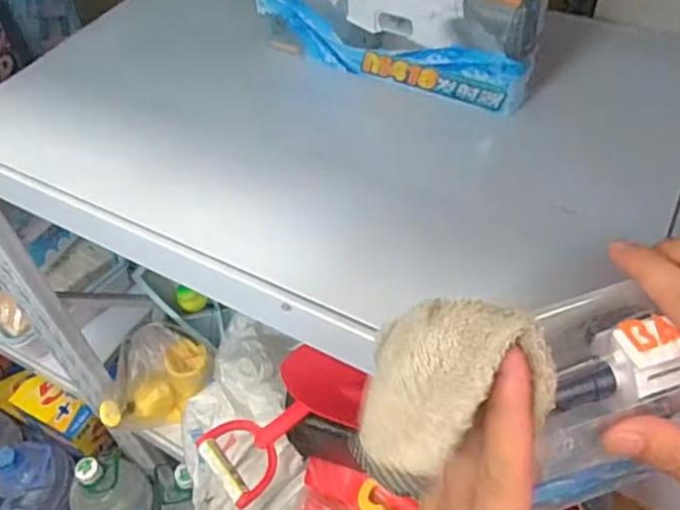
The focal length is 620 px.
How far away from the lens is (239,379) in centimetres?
99.9

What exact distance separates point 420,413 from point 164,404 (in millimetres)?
1014

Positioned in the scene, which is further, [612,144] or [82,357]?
[82,357]

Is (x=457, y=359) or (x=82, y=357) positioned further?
(x=82, y=357)

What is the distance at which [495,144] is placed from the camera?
2.417 ft

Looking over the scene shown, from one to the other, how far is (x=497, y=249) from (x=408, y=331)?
0.542 metres

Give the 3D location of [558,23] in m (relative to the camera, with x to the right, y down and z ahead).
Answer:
(0.249, -0.264, 0.713)

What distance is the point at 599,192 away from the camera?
68.5cm

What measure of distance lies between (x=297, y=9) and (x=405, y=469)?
0.558m

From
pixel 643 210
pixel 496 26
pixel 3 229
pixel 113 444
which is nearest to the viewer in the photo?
pixel 496 26

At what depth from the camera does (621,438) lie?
270 mm

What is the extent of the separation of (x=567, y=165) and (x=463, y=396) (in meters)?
0.533

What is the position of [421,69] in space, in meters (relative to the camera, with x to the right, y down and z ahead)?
(0.082, -0.187, 0.625)

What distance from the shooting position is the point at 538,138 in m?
0.706

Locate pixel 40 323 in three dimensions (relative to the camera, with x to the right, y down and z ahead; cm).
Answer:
(-47.0, 10.8, 94.5)

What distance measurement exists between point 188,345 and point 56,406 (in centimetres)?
60.0

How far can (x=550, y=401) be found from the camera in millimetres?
243

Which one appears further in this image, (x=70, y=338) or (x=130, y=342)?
(x=130, y=342)

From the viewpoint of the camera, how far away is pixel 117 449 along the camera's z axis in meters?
1.491

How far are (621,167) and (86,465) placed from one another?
122.0cm

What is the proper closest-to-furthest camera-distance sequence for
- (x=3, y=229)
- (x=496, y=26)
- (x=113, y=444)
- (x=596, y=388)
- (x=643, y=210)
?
(x=596, y=388) < (x=496, y=26) < (x=643, y=210) < (x=3, y=229) < (x=113, y=444)

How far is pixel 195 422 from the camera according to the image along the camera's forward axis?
103.1cm

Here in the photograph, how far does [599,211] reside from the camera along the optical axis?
68.8 cm
